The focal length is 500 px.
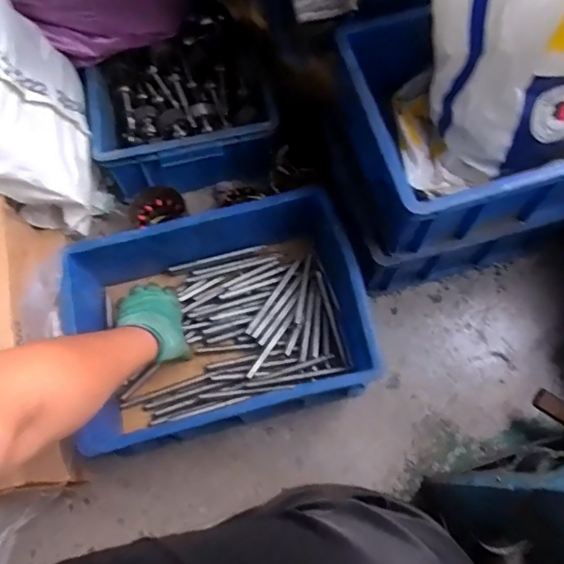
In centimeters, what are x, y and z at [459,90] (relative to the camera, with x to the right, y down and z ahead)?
(22.2, -23.9, 62.9)

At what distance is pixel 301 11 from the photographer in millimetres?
565

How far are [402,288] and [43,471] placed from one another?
22.66 inches

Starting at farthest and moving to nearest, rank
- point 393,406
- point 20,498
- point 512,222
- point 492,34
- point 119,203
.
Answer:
point 119,203 > point 393,406 > point 512,222 > point 20,498 > point 492,34

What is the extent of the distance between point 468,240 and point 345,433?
33.4cm

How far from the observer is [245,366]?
76.7 centimetres

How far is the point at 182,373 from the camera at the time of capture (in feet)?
2.553

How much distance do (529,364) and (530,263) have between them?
166 millimetres

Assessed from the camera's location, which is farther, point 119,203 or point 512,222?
point 119,203

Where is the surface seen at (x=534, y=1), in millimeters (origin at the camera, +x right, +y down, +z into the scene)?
(248, -275, 494)

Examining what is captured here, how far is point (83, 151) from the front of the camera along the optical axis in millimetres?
762

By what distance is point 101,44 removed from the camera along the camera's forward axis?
0.791 meters

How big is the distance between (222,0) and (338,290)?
516mm

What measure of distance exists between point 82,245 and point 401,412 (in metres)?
0.533

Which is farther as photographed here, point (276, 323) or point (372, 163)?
point (276, 323)

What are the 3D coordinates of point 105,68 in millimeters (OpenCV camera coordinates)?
(-317, -383, 901)

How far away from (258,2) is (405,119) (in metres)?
0.304

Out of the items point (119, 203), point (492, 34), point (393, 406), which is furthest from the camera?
point (119, 203)

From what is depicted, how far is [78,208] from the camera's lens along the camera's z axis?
72.5cm

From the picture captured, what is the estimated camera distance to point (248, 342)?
785 mm

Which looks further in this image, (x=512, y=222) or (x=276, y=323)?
(x=276, y=323)

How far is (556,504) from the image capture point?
68.3cm

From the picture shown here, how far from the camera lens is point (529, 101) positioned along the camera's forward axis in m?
0.577
